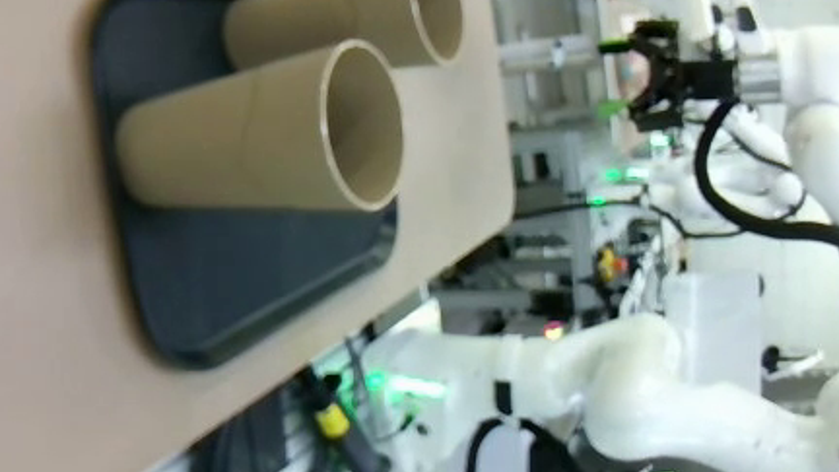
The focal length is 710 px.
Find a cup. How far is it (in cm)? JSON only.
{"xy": [296, 133], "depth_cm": 32.4}
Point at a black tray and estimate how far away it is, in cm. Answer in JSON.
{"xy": [218, 274], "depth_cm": 48.5}
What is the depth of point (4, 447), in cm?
32.6
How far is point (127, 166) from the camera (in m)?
0.40
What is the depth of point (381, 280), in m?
0.69
